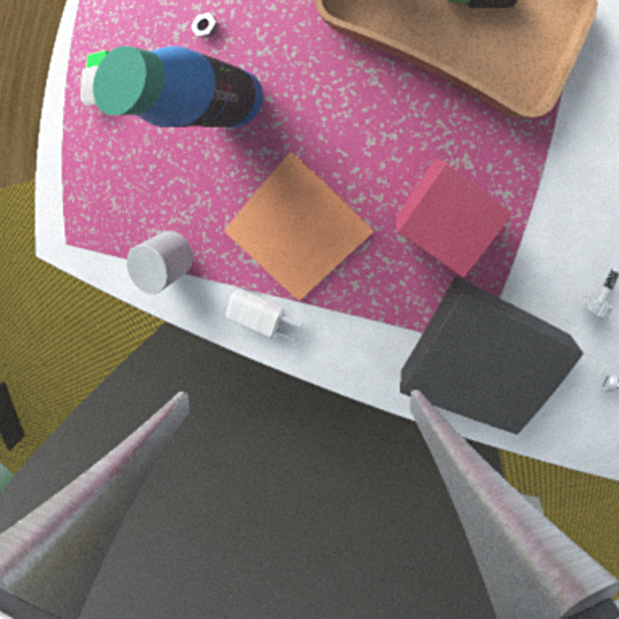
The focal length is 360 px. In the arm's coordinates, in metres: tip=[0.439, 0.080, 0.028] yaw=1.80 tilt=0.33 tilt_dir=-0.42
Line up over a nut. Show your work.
Nut: pixel (202, 21)
Spot straight below the gripper: (340, 287)
Error right in the picture ≈ -0.095 m
Error up in the picture ≈ 0.200 m
Picture right, in the arm's axes = (cos(yaw), sin(yaw)) = (cos(1.80), sin(1.80)) = (-0.227, 0.974)
Picture up, in the arm's axes = (-sin(yaw), cos(yaw)) = (-0.974, -0.227)
Move = error right * picture right + error up * picture up = -0.095 * (-0.227, 0.974) + 0.200 * (-0.974, -0.227) = (-0.173, -0.138) m
New position = tip + move = (0.439, 0.080) + (-0.173, -0.138) = (0.266, -0.058) m
Distance to move = sqrt((-0.173)^2 + (-0.138)^2) = 0.221 m
Already lined up (within 0.02 m)? 0.221 >= 0.02, so no
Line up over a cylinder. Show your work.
Cylinder: pixel (158, 261)
Spot straight below the gripper: (340, 287)
Error right in the picture ≈ -0.124 m
Error up in the picture ≈ 0.029 m
Picture right, in the arm's axes = (cos(yaw), sin(yaw)) = (cos(1.80), sin(1.80)) = (-0.227, 0.974)
Picture up, in the arm's axes = (-sin(yaw), cos(yaw)) = (-0.974, -0.227)
Move = error right * picture right + error up * picture up = -0.124 * (-0.227, 0.974) + 0.029 * (-0.974, -0.227) = (0.000, -0.127) m
New position = tip + move = (0.439, 0.080) + (0.000, -0.127) = (0.439, -0.047) m
Distance to move = sqrt(0.000^2 + (-0.127)^2) = 0.127 m
Already lined up (within 0.02 m)? 0.127 >= 0.02, so no
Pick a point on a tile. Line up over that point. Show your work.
Tile: pixel (297, 228)
Spot straight below the gripper: (340, 287)
Error right in the picture ≈ -0.030 m
Error up in the picture ≈ 0.044 m
Picture right, in the arm's axes = (cos(yaw), sin(yaw)) = (cos(1.80), sin(1.80)) = (-0.227, 0.974)
Picture up, in the arm's axes = (-sin(yaw), cos(yaw)) = (-0.974, -0.227)
Move = error right * picture right + error up * picture up = -0.030 * (-0.227, 0.974) + 0.044 * (-0.974, -0.227) = (-0.036, -0.039) m
New position = tip + move = (0.439, 0.080) + (-0.036, -0.039) = (0.403, 0.041) m
Distance to move = sqrt((-0.036)^2 + (-0.039)^2) = 0.053 m
Already lined up (within 0.02 m)? 0.053 >= 0.02, so no
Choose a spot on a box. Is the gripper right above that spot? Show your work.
Box: pixel (489, 360)
Spot straight below the gripper: (340, 287)
Error right in the picture ≈ 0.110 m
Error up in the picture ≈ -0.035 m
Picture right, in the arm's axes = (cos(yaw), sin(yaw)) = (cos(1.80), sin(1.80)) = (-0.227, 0.974)
Picture up, in the arm's axes = (-sin(yaw), cos(yaw)) = (-0.974, -0.227)
Move = error right * picture right + error up * picture up = 0.110 * (-0.227, 0.974) + (-0.035) * (-0.974, -0.227) = (0.009, 0.115) m
New position = tip + move = (0.439, 0.080) + (0.009, 0.115) = (0.448, 0.195) m
Distance to move = sqrt(0.009^2 + 0.115^2) = 0.115 m
Lined up (within 0.02 m)? 0.115 >= 0.02, so no
